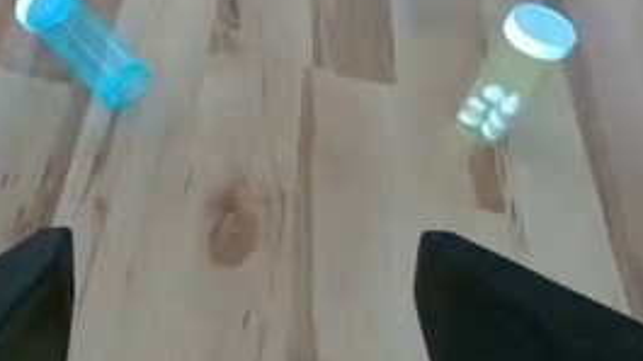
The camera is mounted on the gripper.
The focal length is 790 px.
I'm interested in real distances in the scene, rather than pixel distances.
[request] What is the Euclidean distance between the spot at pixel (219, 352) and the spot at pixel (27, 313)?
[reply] 0.191 metres
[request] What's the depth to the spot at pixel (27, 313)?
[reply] 0.077 metres
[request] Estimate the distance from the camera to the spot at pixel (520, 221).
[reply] 0.341 metres
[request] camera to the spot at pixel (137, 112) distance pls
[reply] 0.319 metres
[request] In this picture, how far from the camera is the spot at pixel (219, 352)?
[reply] 0.264 metres
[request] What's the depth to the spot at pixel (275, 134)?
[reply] 0.333 metres
